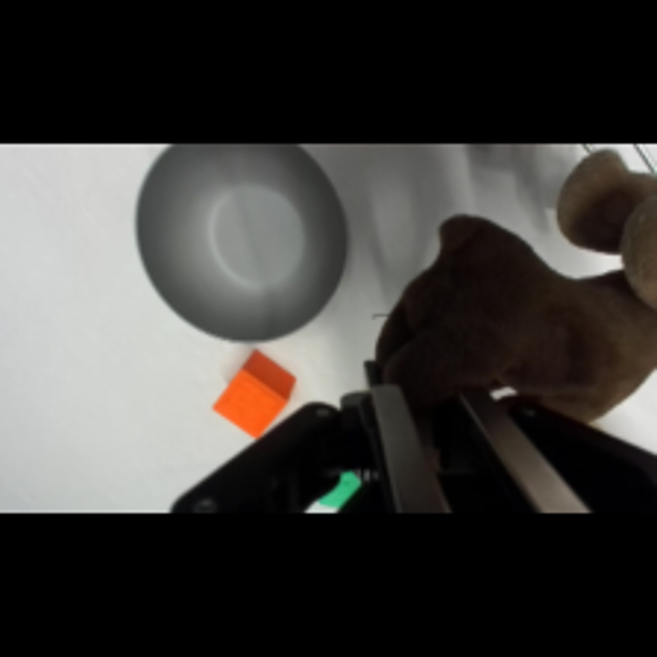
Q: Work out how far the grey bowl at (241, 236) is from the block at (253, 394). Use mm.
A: 155 mm
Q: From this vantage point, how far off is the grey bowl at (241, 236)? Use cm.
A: 34.5 cm
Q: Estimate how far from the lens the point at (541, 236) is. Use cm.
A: 32.9 cm
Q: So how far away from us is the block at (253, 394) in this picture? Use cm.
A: 34.2 cm
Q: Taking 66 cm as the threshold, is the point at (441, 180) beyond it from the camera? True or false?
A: false
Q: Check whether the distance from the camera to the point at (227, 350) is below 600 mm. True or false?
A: true
